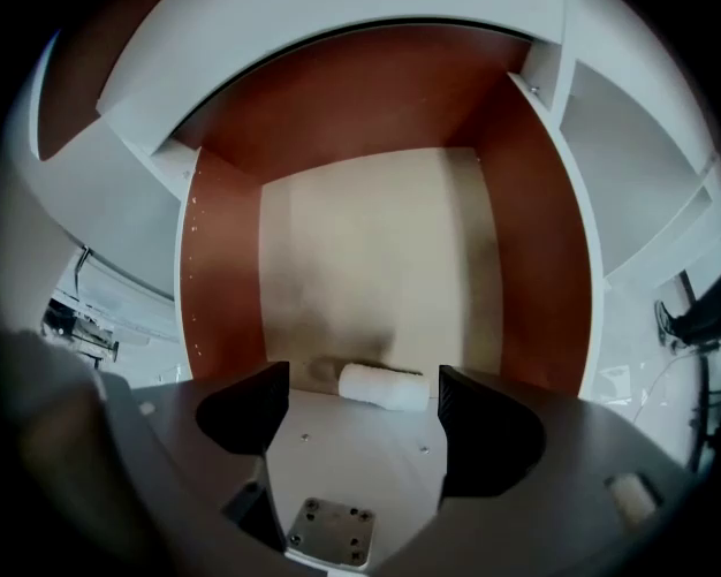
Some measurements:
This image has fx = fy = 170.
So how far away from us is the spot at column 312, row 134 in this picture? A rough figure will do. Don't use digits. Answer: One hundred nineteen millimetres
The spot at column 376, row 377 — depth? A rough figure will do. Don't use digits. Answer: One hundred forty-eight millimetres
Camera distance of the spot at column 308, row 424? A rough figure will do. Don't use digits. Answer: One hundred forty-seven millimetres
How far is the spot at column 370, row 149 from me, looking through this camera? A rough figure will do. Don't use digits. Answer: One hundred forty-two millimetres
Estimate the camera's range to the spot at column 456, row 175. A rough figure will do. Don't use digits. Answer: One hundred thirty-four millimetres
For the log: distance between the spot at column 370, row 149 and the spot at column 456, row 175? A rough figure will do. Don't use digits. Answer: Eighty-seven millimetres
